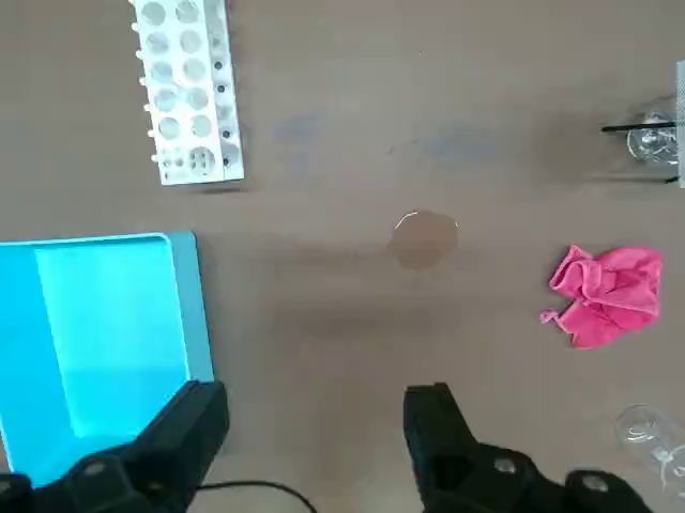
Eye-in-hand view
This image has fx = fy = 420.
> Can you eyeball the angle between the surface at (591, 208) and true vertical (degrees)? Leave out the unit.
90
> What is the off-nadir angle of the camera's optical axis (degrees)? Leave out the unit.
11
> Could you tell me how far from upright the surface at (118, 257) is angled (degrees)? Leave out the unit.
89
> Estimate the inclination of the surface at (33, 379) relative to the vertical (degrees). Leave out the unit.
3
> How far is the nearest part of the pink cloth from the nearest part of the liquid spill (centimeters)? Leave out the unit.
13.9
